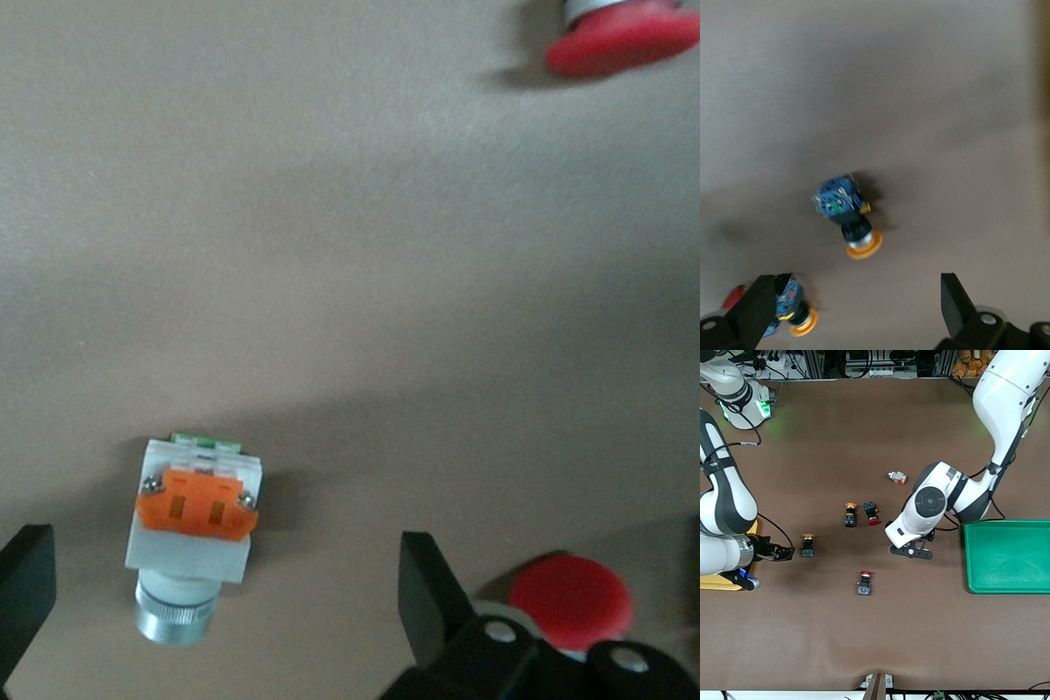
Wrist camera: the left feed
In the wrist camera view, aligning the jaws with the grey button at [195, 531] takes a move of one centimetre left and one centimetre up.
